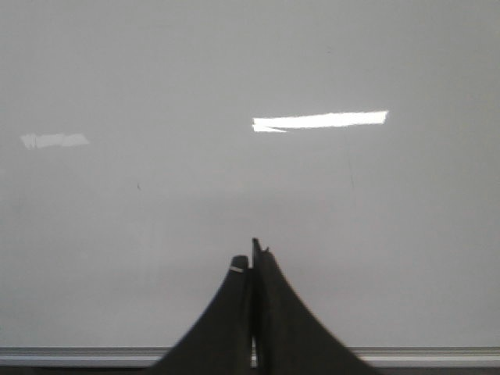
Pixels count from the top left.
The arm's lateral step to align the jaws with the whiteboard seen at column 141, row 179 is ten centimetres left.
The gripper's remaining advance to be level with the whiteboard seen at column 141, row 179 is twenty-four centimetres.
